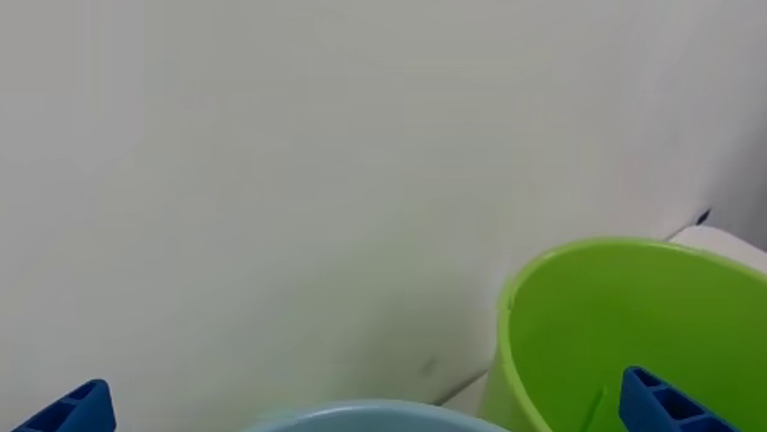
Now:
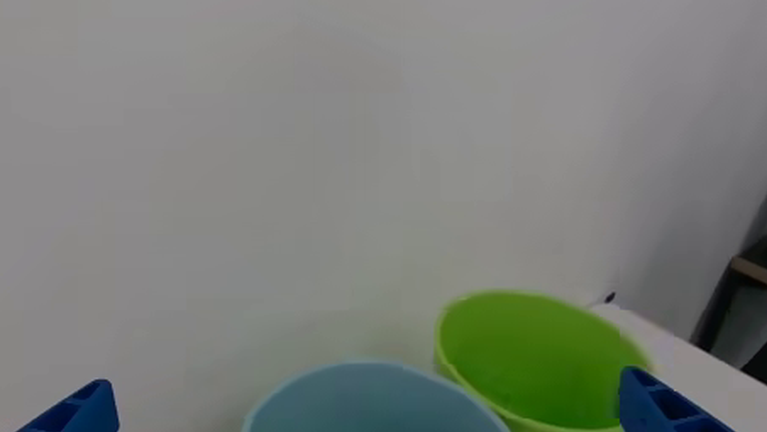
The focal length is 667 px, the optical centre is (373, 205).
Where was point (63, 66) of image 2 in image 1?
out of view
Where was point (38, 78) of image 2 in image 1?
out of view
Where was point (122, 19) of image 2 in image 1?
out of view
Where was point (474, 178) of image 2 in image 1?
[548, 64]
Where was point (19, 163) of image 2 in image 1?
out of view
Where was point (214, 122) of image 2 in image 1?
out of view
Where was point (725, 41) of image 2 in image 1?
out of view
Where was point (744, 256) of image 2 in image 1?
out of view
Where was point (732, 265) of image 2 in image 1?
out of view
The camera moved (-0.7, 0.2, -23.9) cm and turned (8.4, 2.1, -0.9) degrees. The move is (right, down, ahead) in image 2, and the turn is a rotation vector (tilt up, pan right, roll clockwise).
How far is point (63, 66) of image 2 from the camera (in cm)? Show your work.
In image 1: out of view, so can't triangulate
Depth by eye ≈ 35.4 cm
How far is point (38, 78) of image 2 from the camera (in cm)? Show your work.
In image 1: out of view, so can't triangulate
Depth by eye ≈ 34.8 cm
